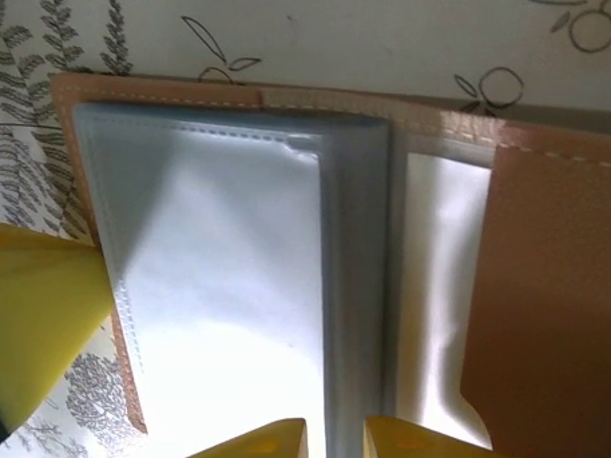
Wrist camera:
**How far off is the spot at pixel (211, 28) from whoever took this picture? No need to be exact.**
10cm

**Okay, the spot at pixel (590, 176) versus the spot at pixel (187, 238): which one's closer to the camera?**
The spot at pixel (590, 176)

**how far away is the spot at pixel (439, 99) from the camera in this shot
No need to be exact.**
8cm

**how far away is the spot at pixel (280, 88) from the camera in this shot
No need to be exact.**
9cm

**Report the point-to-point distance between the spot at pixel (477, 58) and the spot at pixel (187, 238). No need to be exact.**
6cm

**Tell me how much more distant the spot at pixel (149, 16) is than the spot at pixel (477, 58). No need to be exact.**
3cm

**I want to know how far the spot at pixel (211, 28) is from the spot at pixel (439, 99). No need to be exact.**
4cm

